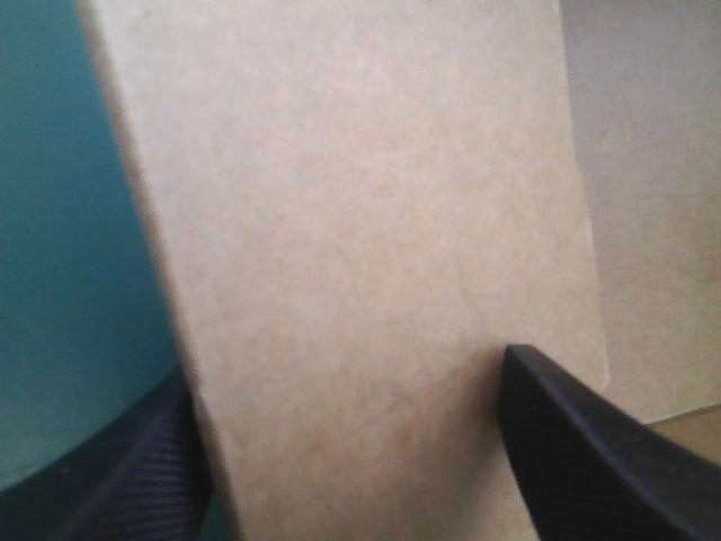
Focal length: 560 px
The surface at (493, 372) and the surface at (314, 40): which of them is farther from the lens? the surface at (493, 372)
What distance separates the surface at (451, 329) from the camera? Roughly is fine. 5 inches
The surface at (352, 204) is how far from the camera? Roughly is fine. 4 inches
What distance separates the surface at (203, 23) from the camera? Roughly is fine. 3 inches
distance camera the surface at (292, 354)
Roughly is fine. 4 inches
